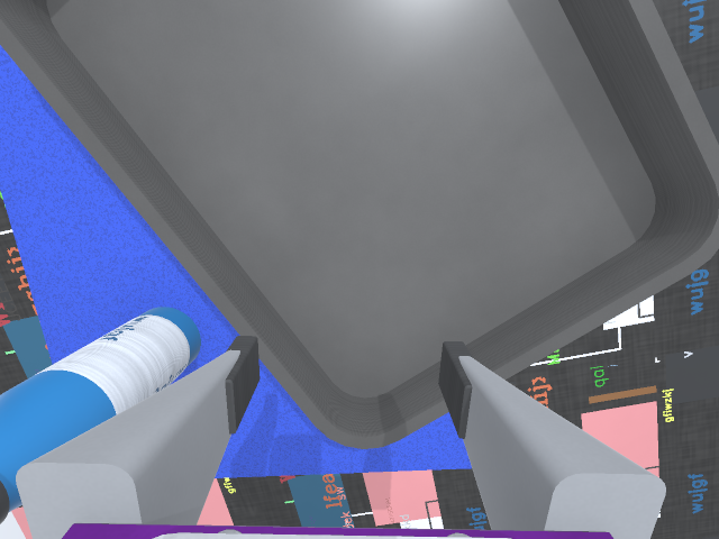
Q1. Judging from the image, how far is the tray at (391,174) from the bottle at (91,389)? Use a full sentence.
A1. Taking depth into account, the tray at (391,174) and the bottle at (91,389) are 6.9 inches apart.

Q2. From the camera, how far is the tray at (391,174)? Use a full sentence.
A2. The depth of the tray at (391,174) is 7.9 inches.

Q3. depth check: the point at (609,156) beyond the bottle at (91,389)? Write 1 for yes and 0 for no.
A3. 1

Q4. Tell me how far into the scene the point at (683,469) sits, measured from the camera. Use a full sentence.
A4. The camera sees the point at (683,469) at a depth of 9.6 inches.

